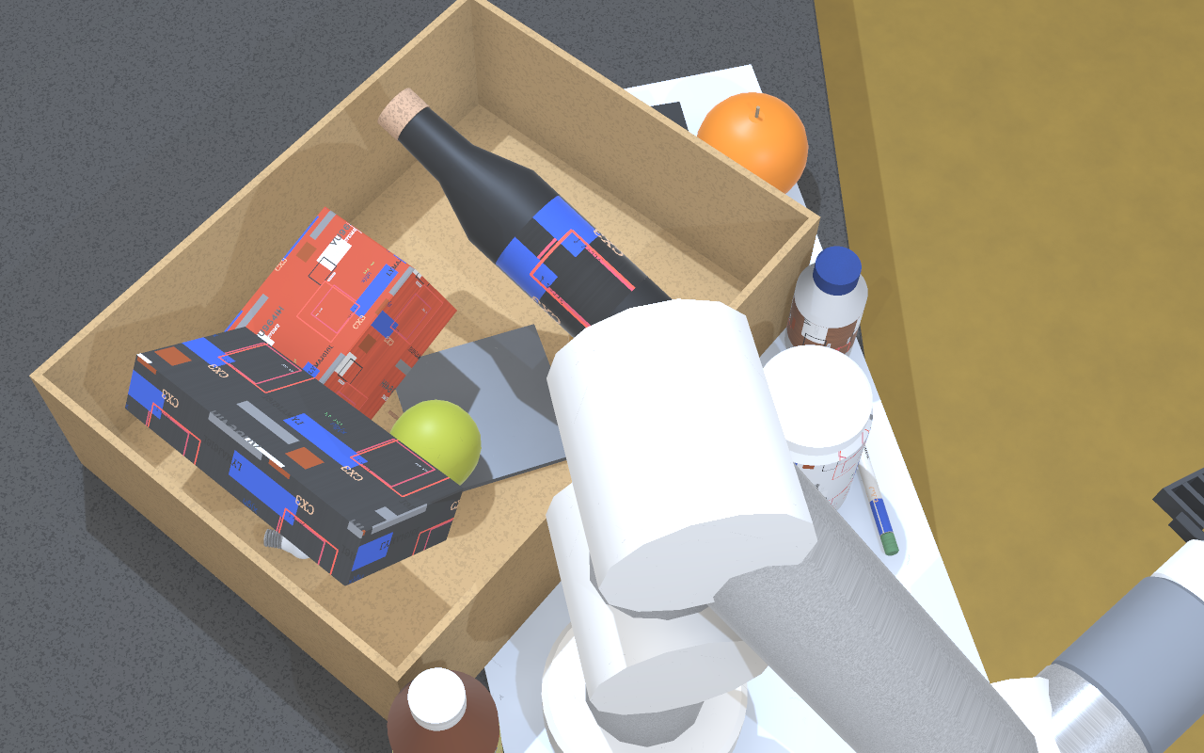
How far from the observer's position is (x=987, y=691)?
80.5 centimetres

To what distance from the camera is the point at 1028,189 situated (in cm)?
213.6

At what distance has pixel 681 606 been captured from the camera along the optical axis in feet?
2.363

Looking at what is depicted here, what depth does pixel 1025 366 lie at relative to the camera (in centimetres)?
200.6

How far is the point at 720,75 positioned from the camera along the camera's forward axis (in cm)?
125.3

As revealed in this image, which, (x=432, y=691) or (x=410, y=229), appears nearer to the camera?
(x=432, y=691)

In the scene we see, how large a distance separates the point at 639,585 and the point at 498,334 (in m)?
0.466

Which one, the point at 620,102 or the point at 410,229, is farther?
the point at 410,229

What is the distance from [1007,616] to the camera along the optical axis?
1847 mm

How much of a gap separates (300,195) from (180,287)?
4.26 inches

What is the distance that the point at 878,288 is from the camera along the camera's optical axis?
205.8 cm

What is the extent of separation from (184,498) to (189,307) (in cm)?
17.5

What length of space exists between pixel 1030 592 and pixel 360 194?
1.032 m

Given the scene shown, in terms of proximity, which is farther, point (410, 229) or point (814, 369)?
point (410, 229)

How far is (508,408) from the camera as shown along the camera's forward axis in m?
1.100

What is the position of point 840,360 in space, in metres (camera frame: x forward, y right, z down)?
(0.997, 0.146, -0.010)

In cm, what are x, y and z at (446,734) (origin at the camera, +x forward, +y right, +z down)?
(86.1, -8.2, 18.9)
